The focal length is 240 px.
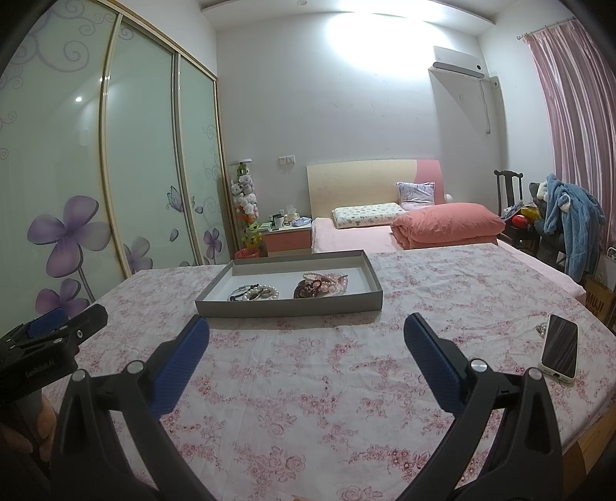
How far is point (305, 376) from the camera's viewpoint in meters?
0.253

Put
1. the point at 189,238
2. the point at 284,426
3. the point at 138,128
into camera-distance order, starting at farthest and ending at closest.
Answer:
1. the point at 189,238
2. the point at 138,128
3. the point at 284,426

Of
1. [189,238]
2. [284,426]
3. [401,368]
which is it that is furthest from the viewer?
[189,238]

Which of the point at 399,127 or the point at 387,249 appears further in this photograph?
the point at 399,127

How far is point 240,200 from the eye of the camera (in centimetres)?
227.1

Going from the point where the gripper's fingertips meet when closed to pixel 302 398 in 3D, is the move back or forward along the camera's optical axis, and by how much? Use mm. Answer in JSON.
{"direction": "forward", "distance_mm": 93}

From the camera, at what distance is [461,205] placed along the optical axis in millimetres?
1322

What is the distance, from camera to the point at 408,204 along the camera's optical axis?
2.170 metres

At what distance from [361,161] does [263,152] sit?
3.349 feet

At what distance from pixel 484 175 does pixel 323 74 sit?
2.254 m

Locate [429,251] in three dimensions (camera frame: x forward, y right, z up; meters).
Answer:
(0.579, 0.331, 0.000)

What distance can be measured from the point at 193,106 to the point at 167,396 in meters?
2.274

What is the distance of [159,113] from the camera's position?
1215 mm

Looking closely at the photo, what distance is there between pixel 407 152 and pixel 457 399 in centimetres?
266.7

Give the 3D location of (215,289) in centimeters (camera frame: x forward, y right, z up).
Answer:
(47.2, -19.3, -8.1)

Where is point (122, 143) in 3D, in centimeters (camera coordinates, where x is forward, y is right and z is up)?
(90.0, -101.6, 59.5)

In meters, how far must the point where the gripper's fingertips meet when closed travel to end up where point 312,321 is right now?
0.244

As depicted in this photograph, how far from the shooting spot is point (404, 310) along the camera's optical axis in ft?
1.159

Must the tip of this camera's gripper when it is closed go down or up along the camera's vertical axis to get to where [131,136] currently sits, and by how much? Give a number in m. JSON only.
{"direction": "up", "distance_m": 0.706}

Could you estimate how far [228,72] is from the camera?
2.019 metres

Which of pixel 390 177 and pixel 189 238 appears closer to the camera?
pixel 189 238

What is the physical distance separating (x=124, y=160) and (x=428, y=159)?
2738 millimetres

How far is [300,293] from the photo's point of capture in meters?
0.438

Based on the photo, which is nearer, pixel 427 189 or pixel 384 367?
pixel 384 367

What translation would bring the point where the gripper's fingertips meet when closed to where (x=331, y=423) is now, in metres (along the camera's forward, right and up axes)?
(0.057, 0.023, -0.131)

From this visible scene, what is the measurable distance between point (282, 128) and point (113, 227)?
1938 mm

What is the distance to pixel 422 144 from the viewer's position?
219.9 cm
